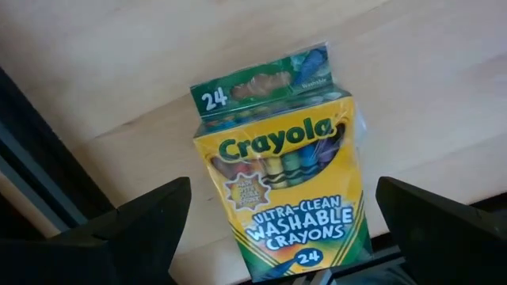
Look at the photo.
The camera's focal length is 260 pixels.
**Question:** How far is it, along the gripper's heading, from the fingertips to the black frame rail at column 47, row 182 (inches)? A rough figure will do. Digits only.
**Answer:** 1

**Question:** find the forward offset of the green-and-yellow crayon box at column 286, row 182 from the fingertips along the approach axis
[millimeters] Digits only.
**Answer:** 17

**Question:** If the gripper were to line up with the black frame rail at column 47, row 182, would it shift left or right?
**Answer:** left

